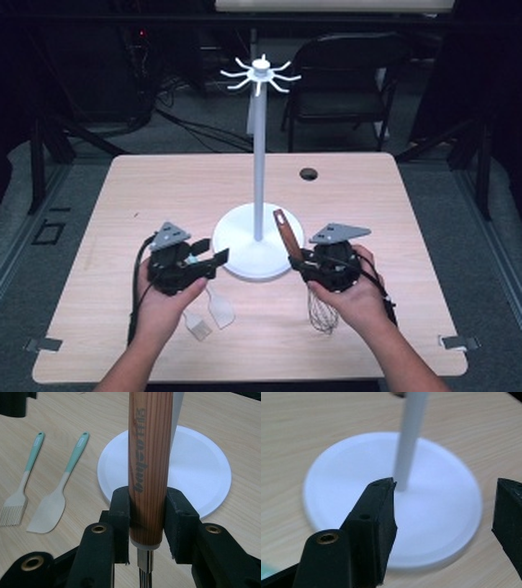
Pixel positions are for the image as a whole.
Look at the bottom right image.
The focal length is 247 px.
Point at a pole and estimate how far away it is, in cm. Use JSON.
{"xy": [412, 425], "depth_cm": 22.9}
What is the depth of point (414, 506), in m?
0.284
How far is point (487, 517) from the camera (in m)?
0.311
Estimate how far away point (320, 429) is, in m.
0.351
